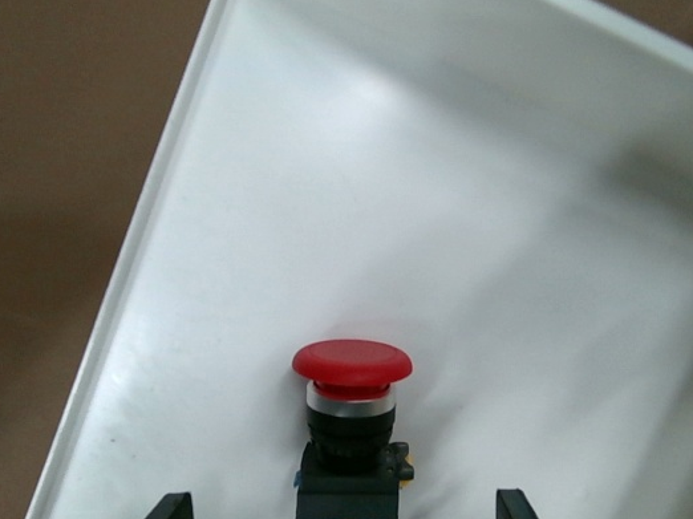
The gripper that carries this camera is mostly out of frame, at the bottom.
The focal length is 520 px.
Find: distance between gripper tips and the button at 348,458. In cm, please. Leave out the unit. 1.3
